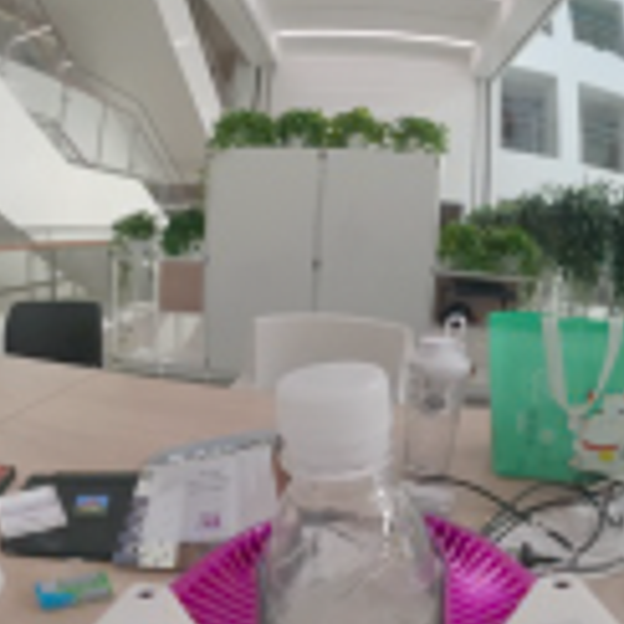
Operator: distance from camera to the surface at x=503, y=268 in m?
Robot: 2.7 meters.
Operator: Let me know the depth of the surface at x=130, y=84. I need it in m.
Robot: 4.7 meters.
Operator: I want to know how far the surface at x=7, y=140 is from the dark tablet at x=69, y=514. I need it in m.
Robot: 3.4 meters.
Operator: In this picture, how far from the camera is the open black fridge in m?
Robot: No open black fridge in view.
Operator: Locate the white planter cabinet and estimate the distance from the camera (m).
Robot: x=319, y=248, 2.7 meters
